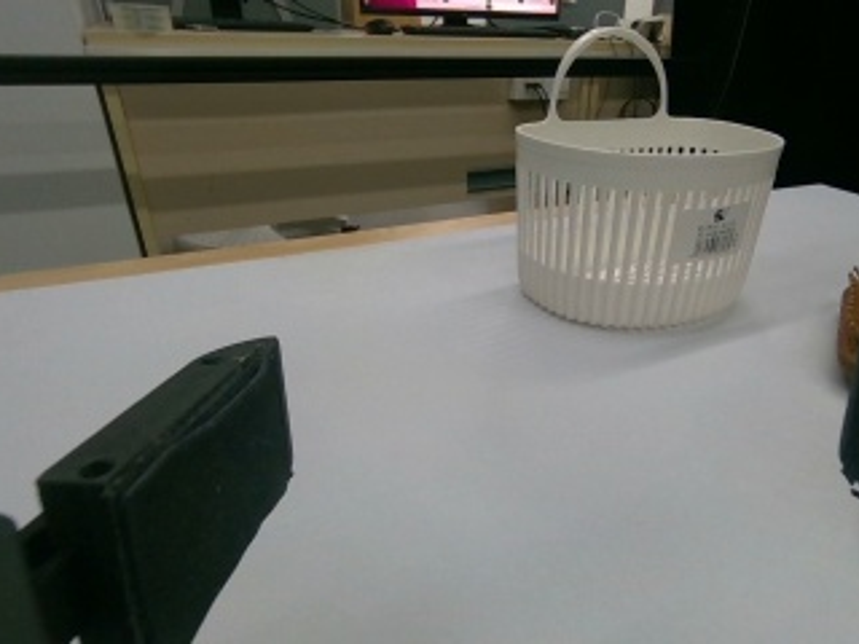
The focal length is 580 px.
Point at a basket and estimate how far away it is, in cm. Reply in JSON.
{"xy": [642, 189], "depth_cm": 29.2}
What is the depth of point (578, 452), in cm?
24.0
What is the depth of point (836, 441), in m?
0.25
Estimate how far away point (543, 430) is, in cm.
25.2
